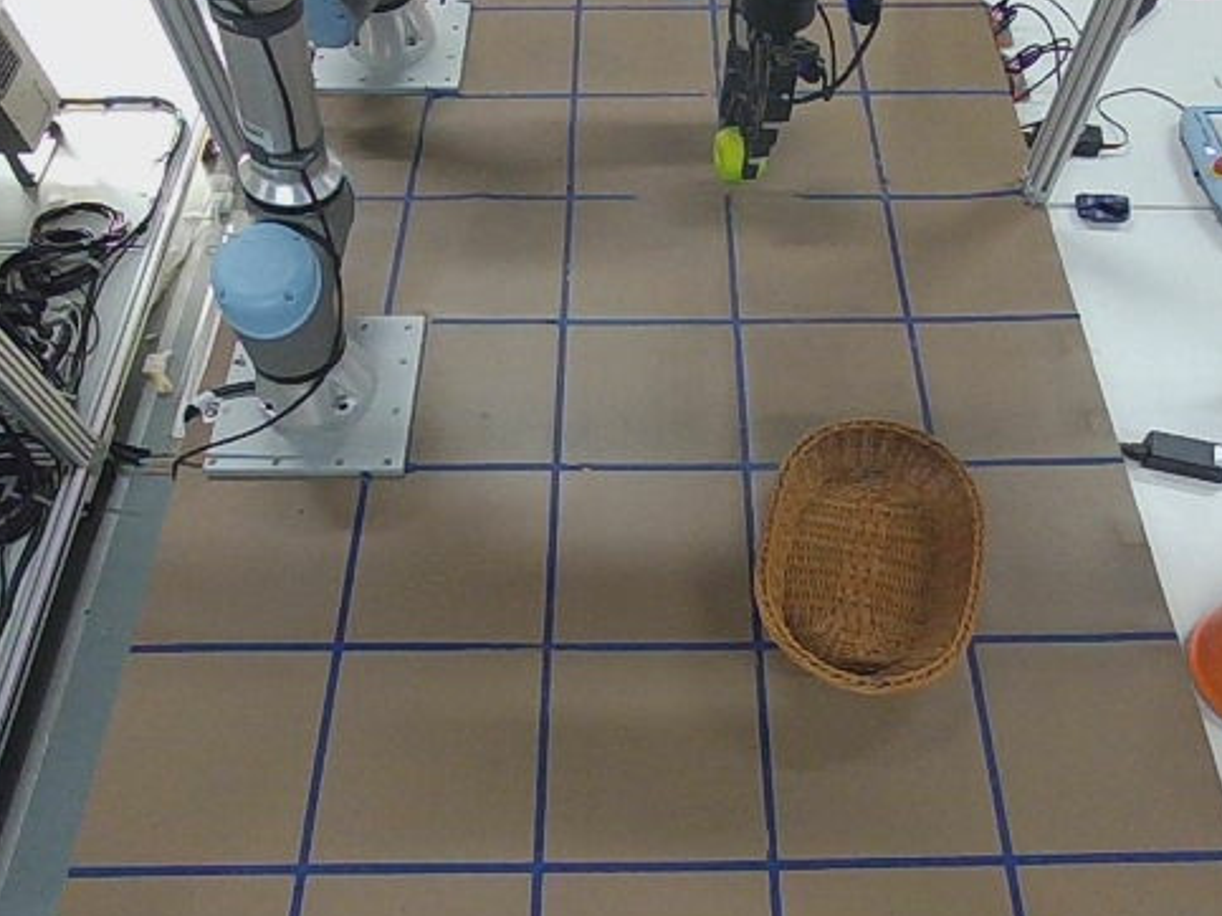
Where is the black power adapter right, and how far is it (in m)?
(1165, 451), 1.256 m
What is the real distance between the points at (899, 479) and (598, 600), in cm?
39.8
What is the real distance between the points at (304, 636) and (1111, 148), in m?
1.489
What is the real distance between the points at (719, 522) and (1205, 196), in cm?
102.7
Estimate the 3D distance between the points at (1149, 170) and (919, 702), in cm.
108.5
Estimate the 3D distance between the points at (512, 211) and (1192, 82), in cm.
125.6
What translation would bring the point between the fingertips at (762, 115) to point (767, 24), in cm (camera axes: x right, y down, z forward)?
-1.0, -3.4, -12.2
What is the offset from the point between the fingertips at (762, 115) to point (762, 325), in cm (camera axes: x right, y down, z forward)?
3.7, 16.7, 29.3
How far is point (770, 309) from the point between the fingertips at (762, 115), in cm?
34.2
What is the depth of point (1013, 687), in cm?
103.5
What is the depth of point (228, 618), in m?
1.083
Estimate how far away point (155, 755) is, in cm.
100.4
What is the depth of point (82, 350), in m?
2.103
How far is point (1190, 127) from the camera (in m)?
1.564
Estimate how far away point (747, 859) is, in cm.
95.0
